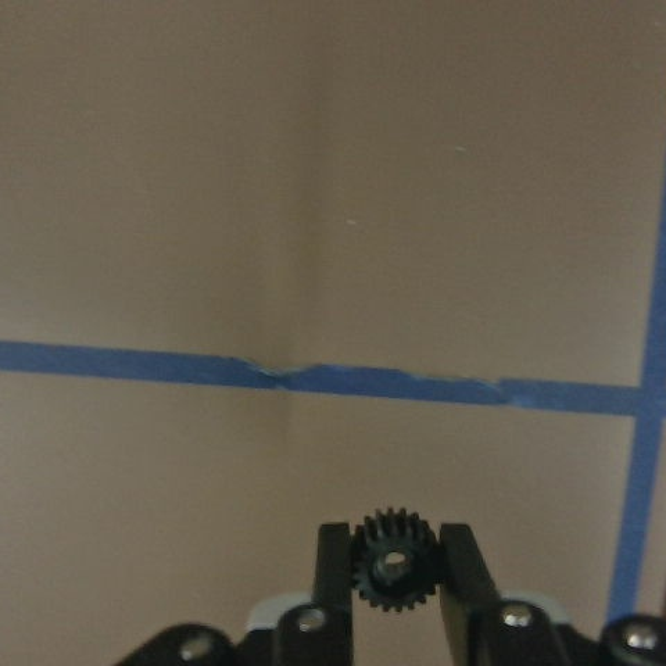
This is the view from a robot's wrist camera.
[request] Can I get the width of the small dark bearing gear in centimeters? Just the number.
[reply] 1.9
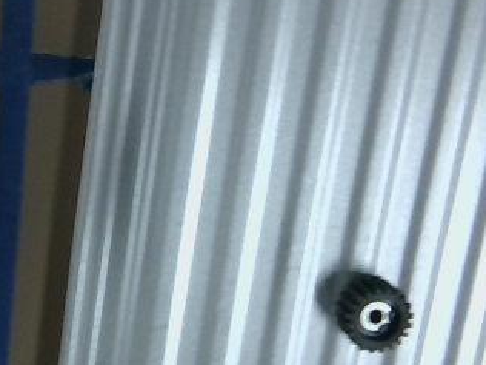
[request] Can I get the width of the small black bearing gear in centimeters? Just the number.
[reply] 2.2
